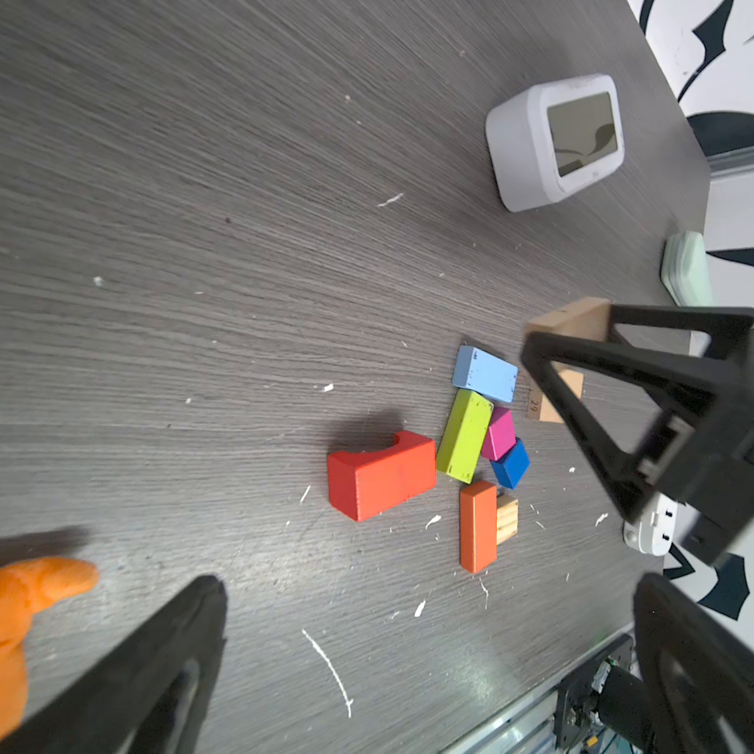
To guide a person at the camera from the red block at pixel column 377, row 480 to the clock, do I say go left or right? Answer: right
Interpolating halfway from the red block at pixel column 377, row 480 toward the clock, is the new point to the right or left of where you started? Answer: right
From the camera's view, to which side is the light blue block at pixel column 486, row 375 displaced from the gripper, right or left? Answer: right
